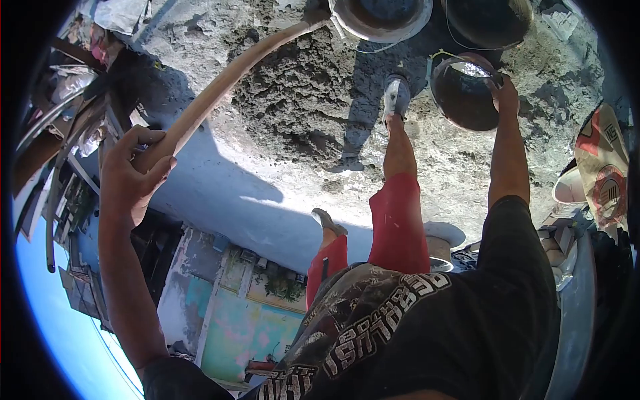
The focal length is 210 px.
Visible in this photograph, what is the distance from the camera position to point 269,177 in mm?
1571

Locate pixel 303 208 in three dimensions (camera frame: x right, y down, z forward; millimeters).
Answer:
(-225, 92, 1879)

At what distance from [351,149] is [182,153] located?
1575 millimetres

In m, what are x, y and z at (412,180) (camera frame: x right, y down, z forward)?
(0.268, -0.057, 0.612)

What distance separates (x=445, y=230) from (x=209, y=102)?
1.868 m

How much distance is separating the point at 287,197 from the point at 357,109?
110.1 cm

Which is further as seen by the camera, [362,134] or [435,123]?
[362,134]

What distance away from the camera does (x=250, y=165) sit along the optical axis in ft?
4.872

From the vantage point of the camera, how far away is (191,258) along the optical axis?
4159 millimetres

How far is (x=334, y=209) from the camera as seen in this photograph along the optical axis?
176.7 centimetres

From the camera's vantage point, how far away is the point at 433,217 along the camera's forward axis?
4.970 ft

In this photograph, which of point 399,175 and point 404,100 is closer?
point 399,175

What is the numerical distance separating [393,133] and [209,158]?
1.529 metres

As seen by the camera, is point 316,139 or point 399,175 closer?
point 399,175

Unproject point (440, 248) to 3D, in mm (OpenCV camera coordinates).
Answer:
(998, 447, 1592)

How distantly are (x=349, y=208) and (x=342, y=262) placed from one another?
985mm

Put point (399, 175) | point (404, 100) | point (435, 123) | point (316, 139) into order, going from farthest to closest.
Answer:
1. point (316, 139)
2. point (435, 123)
3. point (404, 100)
4. point (399, 175)

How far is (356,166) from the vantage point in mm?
1253

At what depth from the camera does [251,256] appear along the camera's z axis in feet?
13.957

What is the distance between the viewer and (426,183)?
1.210 metres

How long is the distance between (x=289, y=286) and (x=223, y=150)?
3.781 m

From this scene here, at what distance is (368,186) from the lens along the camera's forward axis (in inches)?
55.25

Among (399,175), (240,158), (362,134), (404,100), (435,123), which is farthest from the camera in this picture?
(240,158)
